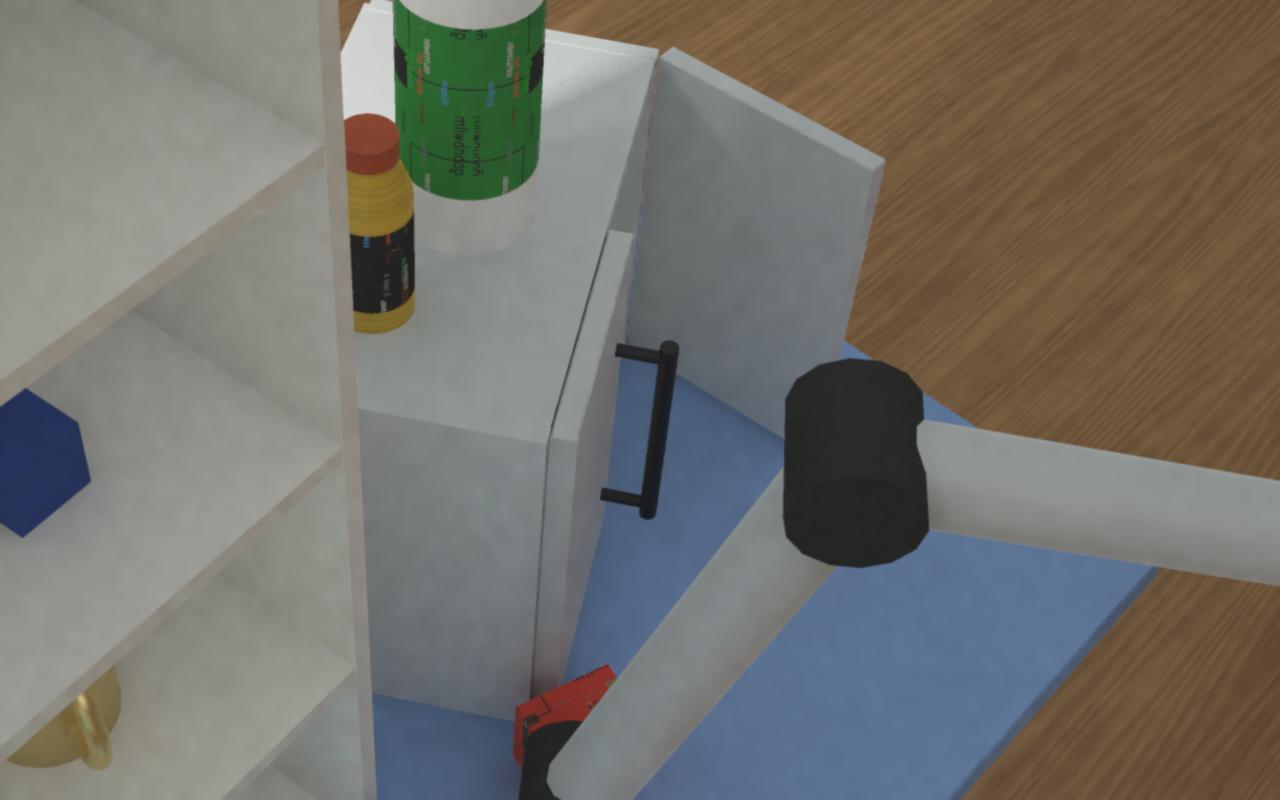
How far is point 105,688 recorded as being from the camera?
0.86 m

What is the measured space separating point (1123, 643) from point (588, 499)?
138.8 cm

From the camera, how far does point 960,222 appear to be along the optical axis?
276.4cm

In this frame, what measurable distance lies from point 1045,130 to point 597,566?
1.93 meters

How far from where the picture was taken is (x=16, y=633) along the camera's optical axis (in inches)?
28.30

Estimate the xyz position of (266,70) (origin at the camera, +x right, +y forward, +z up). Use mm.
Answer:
(-132, 662, 117)

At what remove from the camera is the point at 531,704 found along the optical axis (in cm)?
105.8

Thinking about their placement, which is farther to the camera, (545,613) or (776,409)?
(776,409)

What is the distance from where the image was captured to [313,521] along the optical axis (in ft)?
2.79

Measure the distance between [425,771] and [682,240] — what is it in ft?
1.24

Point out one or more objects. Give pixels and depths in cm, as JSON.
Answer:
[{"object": "bottle", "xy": [379, 225], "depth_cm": 90.4}]

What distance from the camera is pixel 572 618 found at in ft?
3.64

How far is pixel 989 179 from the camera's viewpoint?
2.83m

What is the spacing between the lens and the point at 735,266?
1200 mm

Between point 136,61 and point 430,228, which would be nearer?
point 136,61

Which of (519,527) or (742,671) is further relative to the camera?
(519,527)

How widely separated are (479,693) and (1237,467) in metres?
1.65

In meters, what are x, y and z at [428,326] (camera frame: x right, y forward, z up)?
(-0.109, 0.966, 0.038)
